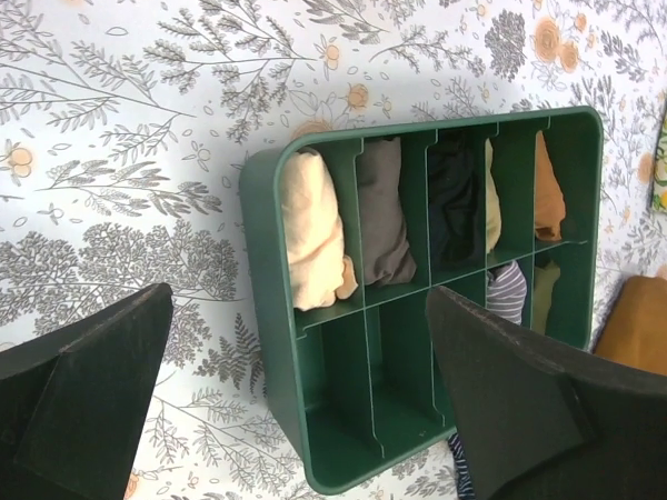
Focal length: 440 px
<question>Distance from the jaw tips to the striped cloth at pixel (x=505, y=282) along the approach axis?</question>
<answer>about 12.5 centimetres</answer>
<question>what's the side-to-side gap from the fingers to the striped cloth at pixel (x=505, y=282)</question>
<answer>right by 16.9 centimetres</answer>
